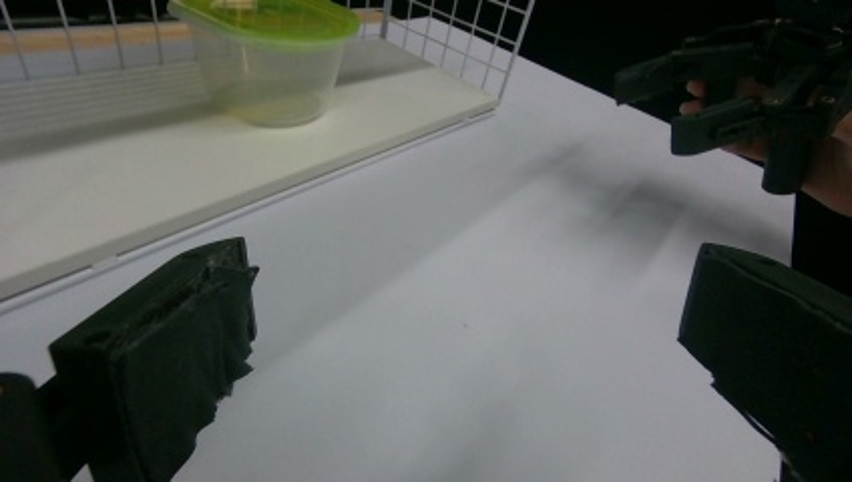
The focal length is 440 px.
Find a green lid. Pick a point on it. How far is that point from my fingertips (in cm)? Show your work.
Where the fingertips would meet: at (463, 270), depth ≈ 11.4 cm
Green lid: at (306, 23), depth ≈ 29.3 cm
Forward = object depth - fingertip depth = 29.3 - 11.4 = 17.9 cm
Right of the fingertips ≈ -9.0 cm
Down from the fingertips ≈ -15.5 cm
Straight-line distance = sqrt(forward^2 + right^2 + down^2) = sqrt(17.9^2 + (-9.0)^2 + (-15.5)^2) = 25.3 cm
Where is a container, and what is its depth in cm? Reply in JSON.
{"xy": [270, 43], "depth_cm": 23.2}
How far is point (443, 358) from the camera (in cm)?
19.5
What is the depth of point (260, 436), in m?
0.15
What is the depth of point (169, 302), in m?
0.07
